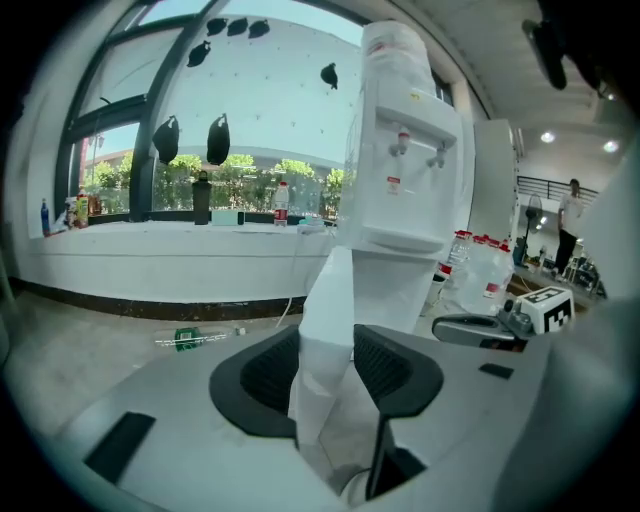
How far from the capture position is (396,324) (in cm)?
48.3

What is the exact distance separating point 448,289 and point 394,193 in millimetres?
1027

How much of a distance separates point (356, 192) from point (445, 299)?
3.728ft

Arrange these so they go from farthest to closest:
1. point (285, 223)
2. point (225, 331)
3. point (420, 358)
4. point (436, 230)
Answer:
point (285, 223) → point (225, 331) → point (436, 230) → point (420, 358)

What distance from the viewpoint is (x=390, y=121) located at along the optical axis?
266 mm

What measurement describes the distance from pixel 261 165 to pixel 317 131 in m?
0.407

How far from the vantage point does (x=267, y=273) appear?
570 millimetres

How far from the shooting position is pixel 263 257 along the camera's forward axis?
1.789 ft

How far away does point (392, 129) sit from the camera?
0.913 feet

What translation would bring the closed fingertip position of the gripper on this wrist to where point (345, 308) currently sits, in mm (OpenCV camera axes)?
(11, -9, 8)

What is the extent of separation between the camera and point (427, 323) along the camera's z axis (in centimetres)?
67.9

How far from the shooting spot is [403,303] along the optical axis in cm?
45.7

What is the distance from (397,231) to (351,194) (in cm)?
13.8

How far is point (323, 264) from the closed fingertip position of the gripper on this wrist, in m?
0.547

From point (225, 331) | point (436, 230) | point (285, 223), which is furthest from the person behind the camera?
point (285, 223)

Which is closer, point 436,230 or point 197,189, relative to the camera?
point 436,230

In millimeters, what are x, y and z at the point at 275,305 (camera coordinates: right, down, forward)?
(-203, 223, 621)

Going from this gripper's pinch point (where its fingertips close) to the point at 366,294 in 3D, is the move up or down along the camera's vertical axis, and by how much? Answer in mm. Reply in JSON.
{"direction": "down", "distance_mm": 71}

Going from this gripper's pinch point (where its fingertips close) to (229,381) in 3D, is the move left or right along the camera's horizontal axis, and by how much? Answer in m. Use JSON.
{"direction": "left", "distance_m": 0.042}

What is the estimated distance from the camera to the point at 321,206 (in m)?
0.950

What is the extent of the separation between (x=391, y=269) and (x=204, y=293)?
2.195 feet

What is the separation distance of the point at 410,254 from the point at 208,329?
74.2 cm

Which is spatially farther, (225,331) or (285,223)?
(285,223)

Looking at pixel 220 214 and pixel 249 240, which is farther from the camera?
pixel 220 214

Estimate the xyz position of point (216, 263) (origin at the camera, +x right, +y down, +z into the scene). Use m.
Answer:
(-0.383, 0.033, 0.481)

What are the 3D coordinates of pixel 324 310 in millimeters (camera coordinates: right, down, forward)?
(2, 44, 114)

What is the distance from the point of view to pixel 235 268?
51.5cm
